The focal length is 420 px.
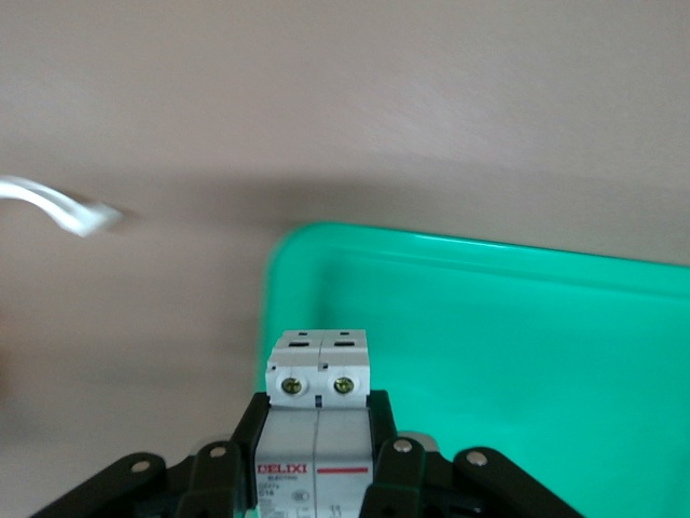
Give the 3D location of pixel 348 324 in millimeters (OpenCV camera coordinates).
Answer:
(1, 40, 266)

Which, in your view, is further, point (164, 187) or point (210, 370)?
point (210, 370)

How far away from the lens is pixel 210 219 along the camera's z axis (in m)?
0.259

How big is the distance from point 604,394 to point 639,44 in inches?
8.13

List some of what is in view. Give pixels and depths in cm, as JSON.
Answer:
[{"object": "breaker", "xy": [318, 406], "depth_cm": 14.3}]

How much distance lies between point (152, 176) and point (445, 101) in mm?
181

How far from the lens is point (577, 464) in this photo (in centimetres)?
27.9

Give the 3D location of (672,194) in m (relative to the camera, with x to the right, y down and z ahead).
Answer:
(0.187, -0.038, 0.238)

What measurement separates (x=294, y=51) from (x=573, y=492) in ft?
1.107

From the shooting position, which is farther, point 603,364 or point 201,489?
point 603,364

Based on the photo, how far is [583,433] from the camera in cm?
27.3

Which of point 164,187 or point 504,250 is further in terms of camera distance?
point 164,187

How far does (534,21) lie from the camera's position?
0.222m

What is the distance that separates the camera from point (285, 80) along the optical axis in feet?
0.780

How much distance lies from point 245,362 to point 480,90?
22.3cm

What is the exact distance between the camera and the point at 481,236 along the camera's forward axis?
25.1 cm

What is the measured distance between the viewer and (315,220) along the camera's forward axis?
0.838 ft

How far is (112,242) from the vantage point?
0.876 feet
